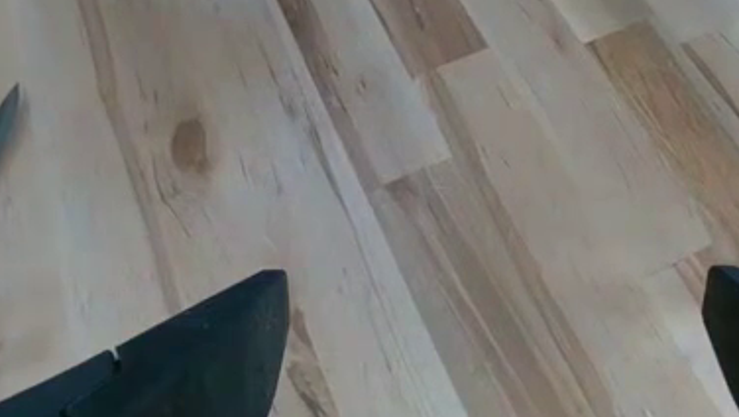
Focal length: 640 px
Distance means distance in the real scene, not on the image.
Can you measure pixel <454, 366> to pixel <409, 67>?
149 mm
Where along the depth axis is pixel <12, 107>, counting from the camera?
Estimated at 332 mm.
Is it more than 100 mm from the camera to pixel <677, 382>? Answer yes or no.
Yes
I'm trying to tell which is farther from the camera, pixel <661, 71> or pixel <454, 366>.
Pixel <661, 71> is farther.
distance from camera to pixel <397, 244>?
Maybe 277 mm.
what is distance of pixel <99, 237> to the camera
Roughly 297 mm.
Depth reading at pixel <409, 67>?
317 mm, roughly.
